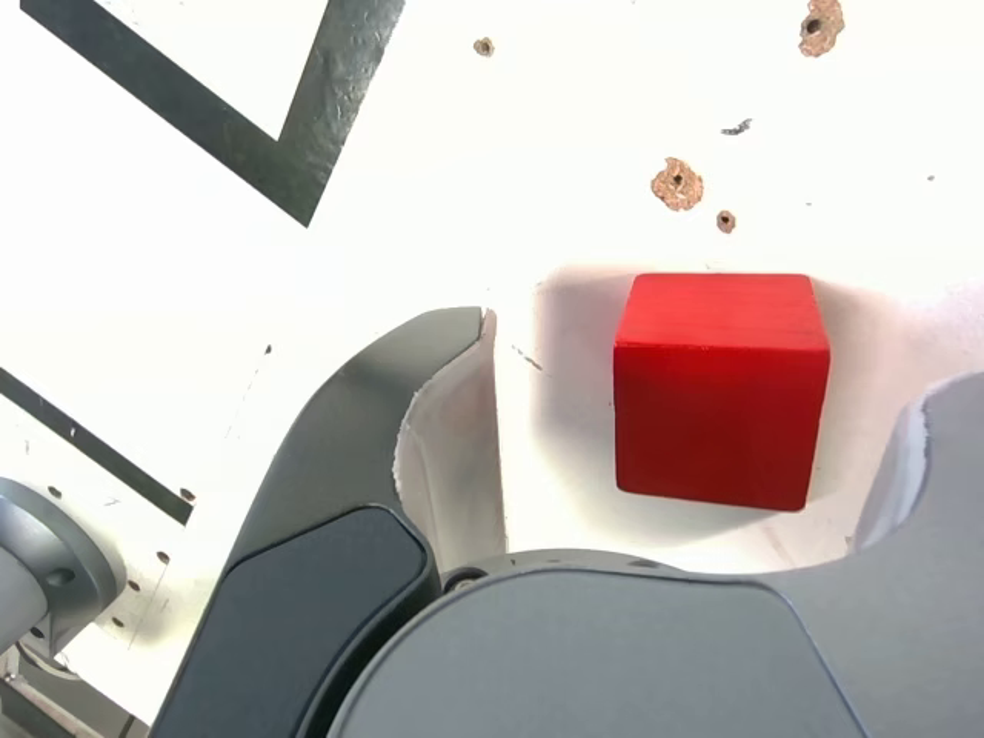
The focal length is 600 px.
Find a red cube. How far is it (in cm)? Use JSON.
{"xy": [723, 354], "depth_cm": 11.2}
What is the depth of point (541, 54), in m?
0.137
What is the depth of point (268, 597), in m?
0.065
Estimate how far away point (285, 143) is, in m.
0.171
